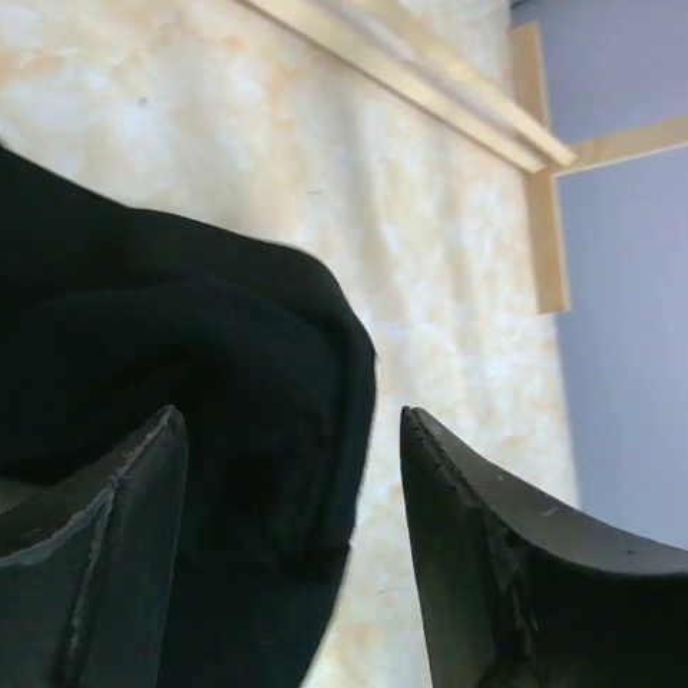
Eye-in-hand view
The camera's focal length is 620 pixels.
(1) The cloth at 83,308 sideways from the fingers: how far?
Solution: Left 2.2 in
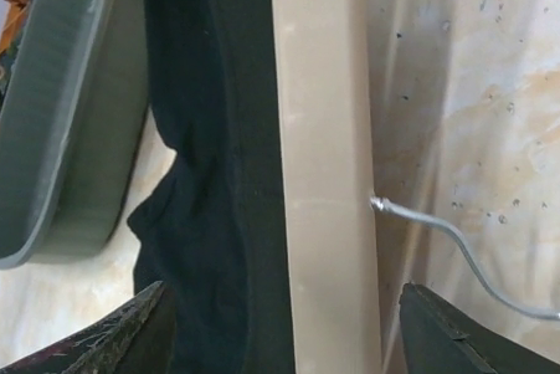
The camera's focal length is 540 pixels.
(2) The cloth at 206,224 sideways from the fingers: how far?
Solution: Left 2.1 in
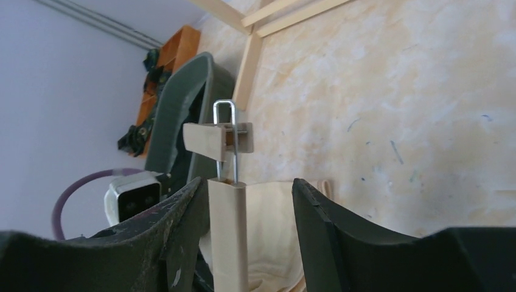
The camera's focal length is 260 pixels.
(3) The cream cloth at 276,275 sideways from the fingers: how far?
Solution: Right 1.0 in
